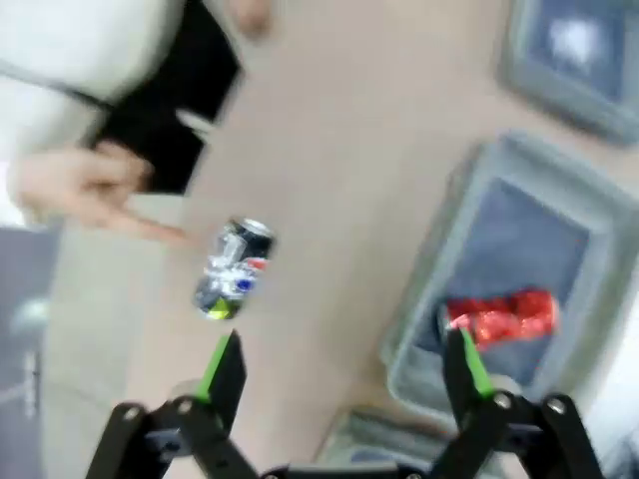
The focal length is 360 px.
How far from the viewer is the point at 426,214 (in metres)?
0.383

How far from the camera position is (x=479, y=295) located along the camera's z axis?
1.215 feet

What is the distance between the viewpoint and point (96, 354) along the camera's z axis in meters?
1.459

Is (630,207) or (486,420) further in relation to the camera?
(630,207)

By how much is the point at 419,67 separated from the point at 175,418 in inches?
16.66

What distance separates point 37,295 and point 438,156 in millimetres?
2030

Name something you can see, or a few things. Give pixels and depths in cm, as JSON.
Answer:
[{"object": "can", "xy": [233, 269], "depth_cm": 37.5}]

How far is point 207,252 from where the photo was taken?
41.7 cm

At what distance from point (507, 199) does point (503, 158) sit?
46 mm

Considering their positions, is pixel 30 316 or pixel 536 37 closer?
pixel 536 37

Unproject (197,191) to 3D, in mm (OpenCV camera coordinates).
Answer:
(-152, -65, 419)

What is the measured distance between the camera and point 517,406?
87 mm

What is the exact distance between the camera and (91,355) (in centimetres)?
146.4

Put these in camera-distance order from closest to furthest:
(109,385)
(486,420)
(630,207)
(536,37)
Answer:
(486,420) → (630,207) → (536,37) → (109,385)

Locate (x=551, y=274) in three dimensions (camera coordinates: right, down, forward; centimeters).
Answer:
(26.5, 3.5, 35.9)

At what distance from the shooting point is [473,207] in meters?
0.369

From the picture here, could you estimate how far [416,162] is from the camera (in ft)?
1.261

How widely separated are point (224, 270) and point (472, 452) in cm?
33.2
